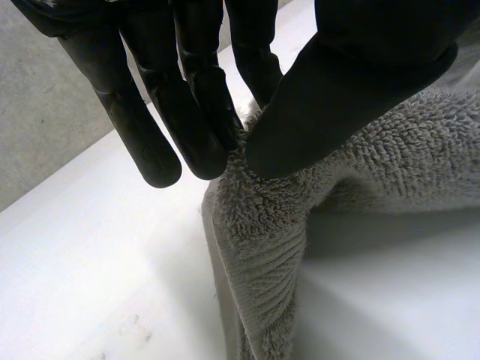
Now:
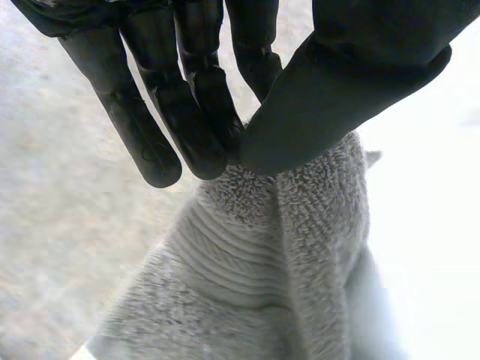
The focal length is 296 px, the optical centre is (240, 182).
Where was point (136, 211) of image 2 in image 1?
[34, 97]
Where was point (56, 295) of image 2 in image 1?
out of view
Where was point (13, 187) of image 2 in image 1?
out of view
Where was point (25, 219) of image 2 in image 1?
out of view
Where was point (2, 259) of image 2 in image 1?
out of view
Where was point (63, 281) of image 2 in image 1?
out of view
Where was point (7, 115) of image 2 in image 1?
out of view
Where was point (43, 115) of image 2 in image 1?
out of view
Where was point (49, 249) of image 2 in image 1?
out of view
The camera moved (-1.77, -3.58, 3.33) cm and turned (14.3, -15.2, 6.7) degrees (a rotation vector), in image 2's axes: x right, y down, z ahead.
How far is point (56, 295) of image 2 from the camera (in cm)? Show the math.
Same point in image 1: out of view, so can't triangulate
Depth by eye ≈ 62.5 cm
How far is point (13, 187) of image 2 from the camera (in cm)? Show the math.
Same point in image 1: out of view, so can't triangulate
Depth by eye ≈ 59.8 cm
